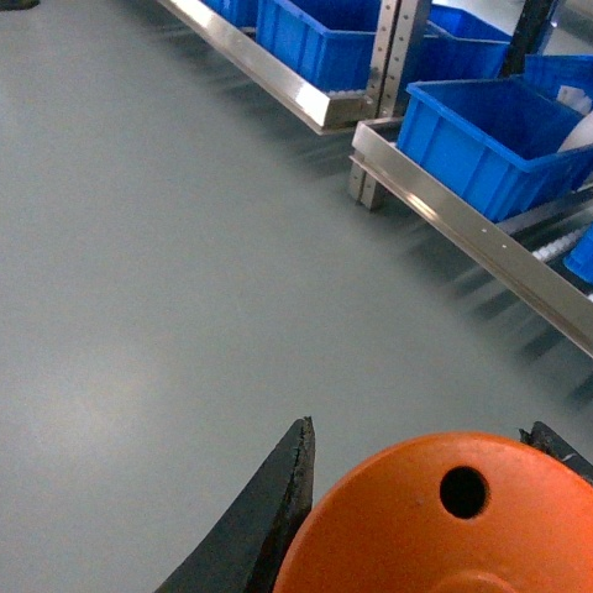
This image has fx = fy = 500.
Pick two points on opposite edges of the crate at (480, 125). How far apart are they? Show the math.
Actual size ≈ 47.1 cm
Edge pixels: (423, 82), (567, 192)
Apparent size = √((567 - 423)² + (192 - 82)²) = 181 px
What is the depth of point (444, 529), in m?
0.06
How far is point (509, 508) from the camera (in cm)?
6.3
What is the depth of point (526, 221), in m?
1.15
